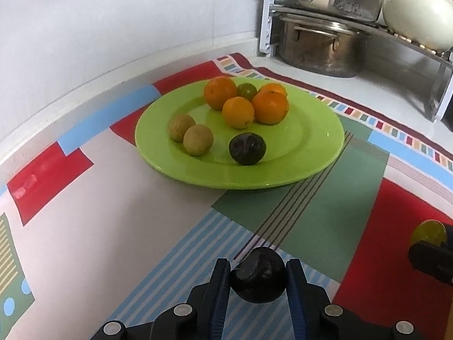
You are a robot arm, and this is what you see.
Q1. How wide should I open the fingers to get around the dark wrinkly fruit at (259, 280)? Reply in plain English.
A1. Roughly 28 mm.

Q2. Where along the depth axis is the green plate at (299, 159), counting from the camera? Reply in plain English.
A2. Estimated at 206 mm.

Q3. Estimate, in the real 3D scene, the distance from the green plate at (299, 159) to the dark wrinkly fruit at (259, 280). Reply in plain English.
A3. roughly 130 mm

Q4. Estimate depth: the dark wrinkly fruit at (259, 280). Reply in plain English.
A4. It's 107 mm away.

